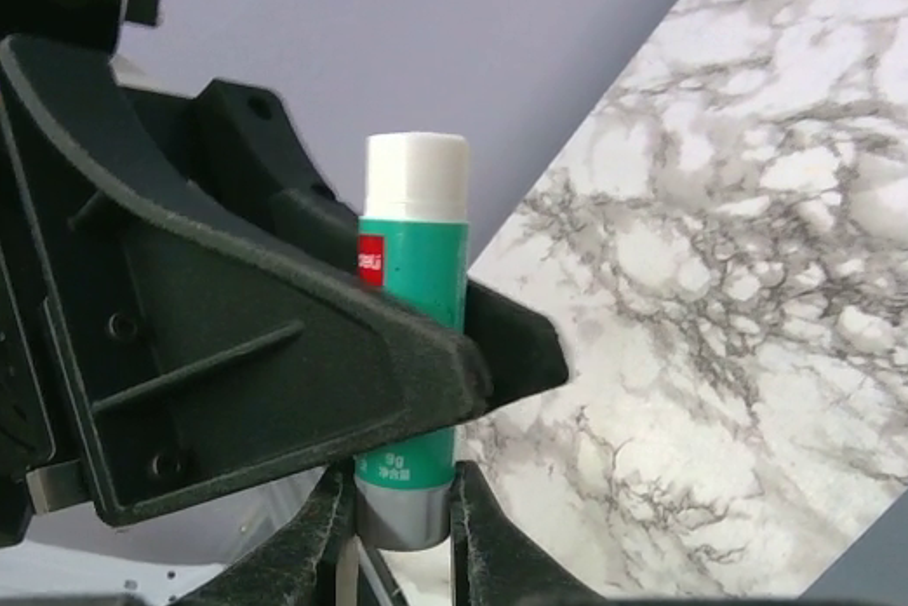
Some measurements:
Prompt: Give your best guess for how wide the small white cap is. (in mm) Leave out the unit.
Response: 16

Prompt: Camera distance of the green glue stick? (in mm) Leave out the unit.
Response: 110

